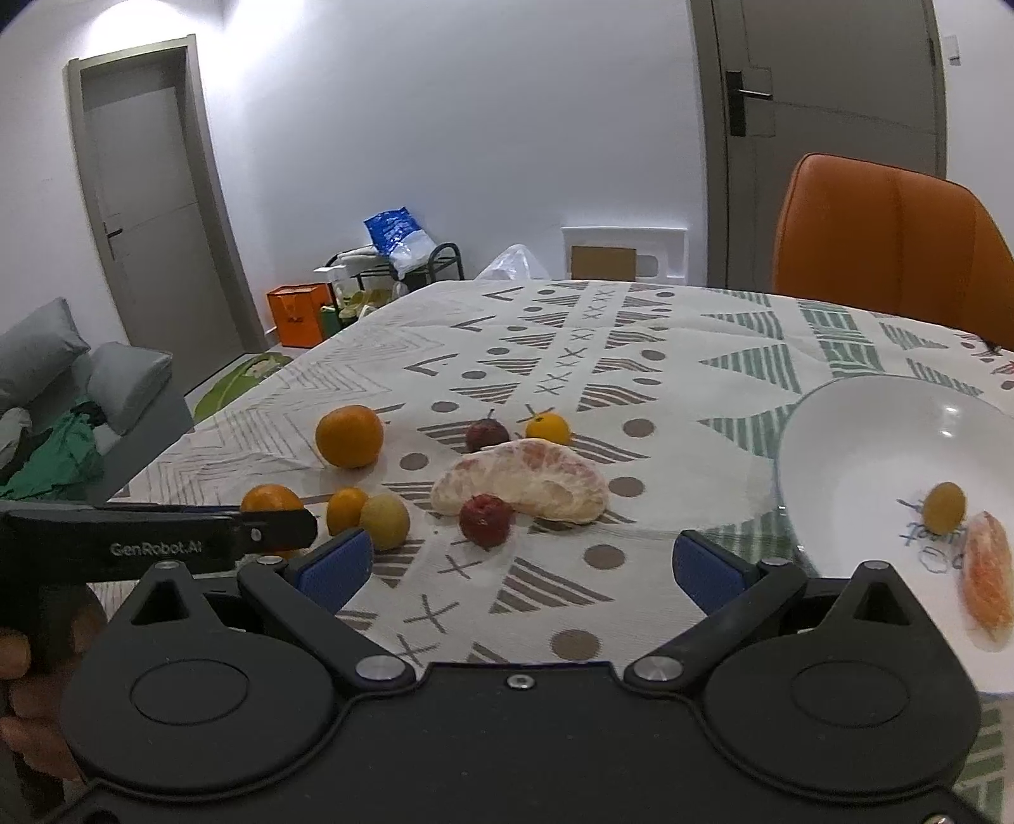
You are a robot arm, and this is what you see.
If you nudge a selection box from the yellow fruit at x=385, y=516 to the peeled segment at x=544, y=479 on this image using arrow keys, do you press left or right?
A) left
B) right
B
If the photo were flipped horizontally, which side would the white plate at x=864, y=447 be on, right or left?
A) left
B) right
A
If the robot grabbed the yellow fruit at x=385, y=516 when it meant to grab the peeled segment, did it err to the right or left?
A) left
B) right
A
